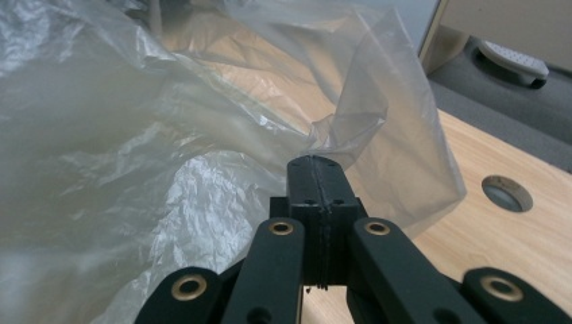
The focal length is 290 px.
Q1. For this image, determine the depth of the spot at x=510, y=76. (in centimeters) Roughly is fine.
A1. 158 cm.

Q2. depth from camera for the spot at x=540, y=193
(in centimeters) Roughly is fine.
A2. 31 cm.

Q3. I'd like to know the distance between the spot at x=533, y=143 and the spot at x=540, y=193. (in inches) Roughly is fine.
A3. 47 in.

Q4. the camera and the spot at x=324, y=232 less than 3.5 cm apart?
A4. No.

